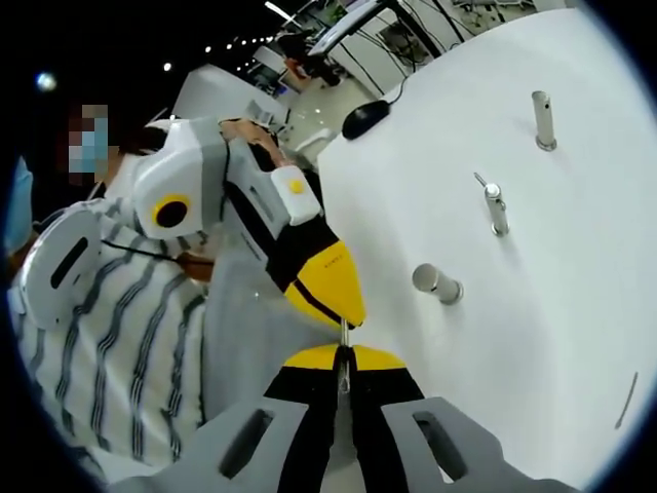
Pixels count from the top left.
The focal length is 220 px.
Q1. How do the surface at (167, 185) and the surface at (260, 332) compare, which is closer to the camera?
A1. surface at (167, 185)

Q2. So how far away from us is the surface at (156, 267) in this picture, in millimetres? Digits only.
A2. 221

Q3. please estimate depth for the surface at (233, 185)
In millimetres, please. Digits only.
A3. 128

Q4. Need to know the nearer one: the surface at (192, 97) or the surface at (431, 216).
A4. surface at (431, 216)

